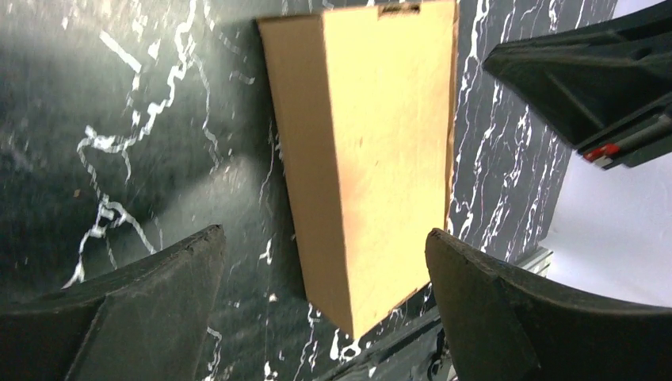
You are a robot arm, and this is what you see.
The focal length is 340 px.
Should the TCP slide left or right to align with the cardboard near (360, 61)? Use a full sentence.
Aligning the TCP with the cardboard near (360, 61) requires a shift to the right.
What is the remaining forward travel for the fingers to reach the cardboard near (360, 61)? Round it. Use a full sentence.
Along where the gripper points, the separation between its tips and the cardboard near (360, 61) is 6 cm.
